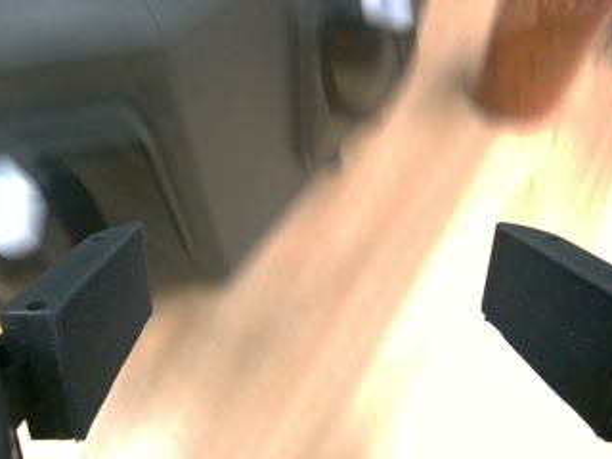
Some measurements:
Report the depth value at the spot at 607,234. 21.1 centimeters
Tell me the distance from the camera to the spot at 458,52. 30.0 centimeters
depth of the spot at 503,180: 23.3 centimeters
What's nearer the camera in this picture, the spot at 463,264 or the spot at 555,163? The spot at 463,264
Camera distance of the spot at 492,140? 25.0 centimeters
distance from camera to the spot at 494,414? 16.8 centimeters
